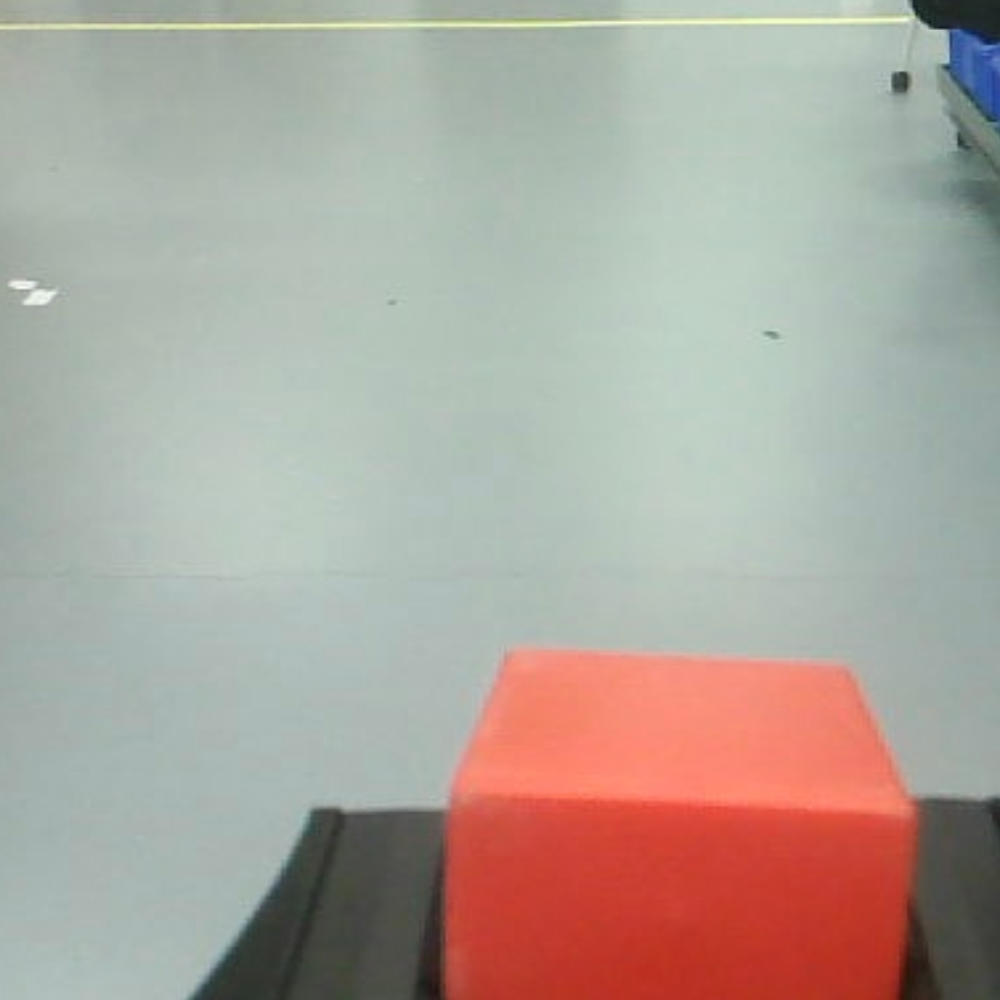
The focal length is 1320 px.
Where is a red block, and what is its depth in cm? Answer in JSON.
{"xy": [683, 844], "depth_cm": 9.8}
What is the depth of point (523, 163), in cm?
319.2
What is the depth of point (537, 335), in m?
2.427
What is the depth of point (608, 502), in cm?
196.9
